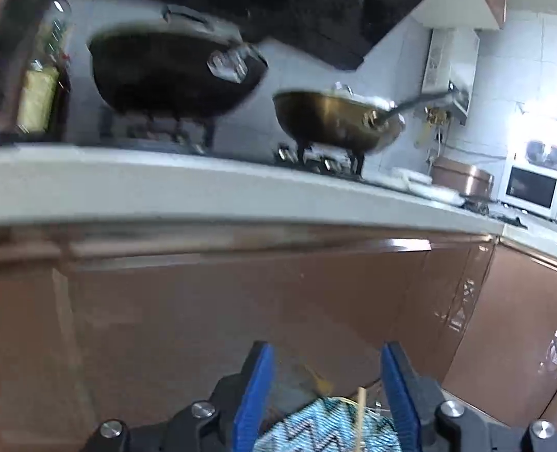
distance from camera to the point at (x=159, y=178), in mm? 223 mm.
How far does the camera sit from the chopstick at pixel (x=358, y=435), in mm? 231 mm.
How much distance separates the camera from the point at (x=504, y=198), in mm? 1311 mm.
